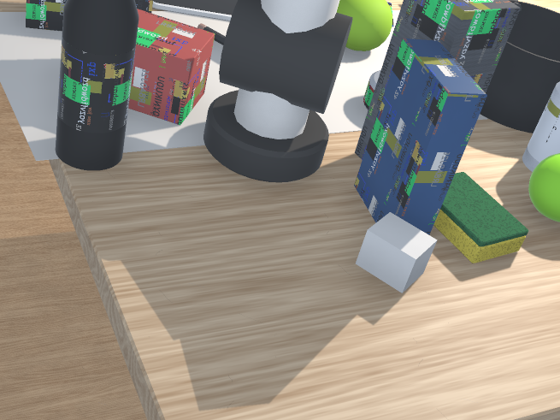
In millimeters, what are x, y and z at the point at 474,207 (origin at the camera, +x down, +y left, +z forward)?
(-2, -183, 777)

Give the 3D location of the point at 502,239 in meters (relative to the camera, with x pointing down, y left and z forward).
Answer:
(0.026, -0.202, 0.747)

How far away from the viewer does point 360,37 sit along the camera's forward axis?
40.12 inches

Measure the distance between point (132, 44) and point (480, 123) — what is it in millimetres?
462

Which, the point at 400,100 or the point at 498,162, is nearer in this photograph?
the point at 400,100

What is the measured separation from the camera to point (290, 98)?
749 mm

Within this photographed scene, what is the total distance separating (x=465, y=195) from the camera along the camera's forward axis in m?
0.790

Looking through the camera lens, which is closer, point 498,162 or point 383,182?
point 383,182

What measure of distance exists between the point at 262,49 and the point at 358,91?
0.891ft

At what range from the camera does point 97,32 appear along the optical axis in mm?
658

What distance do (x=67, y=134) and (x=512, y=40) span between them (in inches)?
24.93

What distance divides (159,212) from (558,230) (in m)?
0.401

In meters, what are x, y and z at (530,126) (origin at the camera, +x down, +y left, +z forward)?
(-0.100, -0.298, 0.977)

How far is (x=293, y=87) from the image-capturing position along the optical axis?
734 millimetres

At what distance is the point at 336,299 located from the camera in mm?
672

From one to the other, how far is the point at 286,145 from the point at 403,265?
170mm

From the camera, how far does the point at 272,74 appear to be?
28.74 inches

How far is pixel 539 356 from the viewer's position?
2.197 feet

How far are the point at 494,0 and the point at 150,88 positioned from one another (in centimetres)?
33.5

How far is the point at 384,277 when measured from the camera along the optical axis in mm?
701
